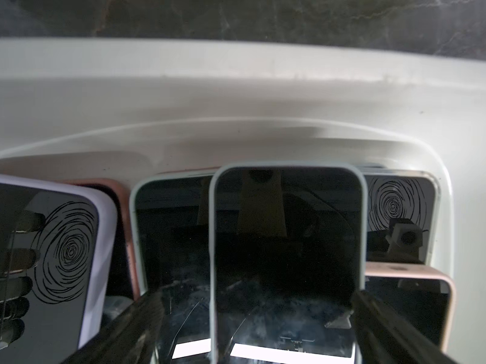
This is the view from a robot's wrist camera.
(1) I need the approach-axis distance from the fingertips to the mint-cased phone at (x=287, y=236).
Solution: 13 mm.
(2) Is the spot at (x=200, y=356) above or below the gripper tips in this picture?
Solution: Below.
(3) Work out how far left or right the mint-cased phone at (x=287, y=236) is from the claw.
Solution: 15 mm right.
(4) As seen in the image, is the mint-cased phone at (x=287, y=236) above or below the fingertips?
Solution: Above.
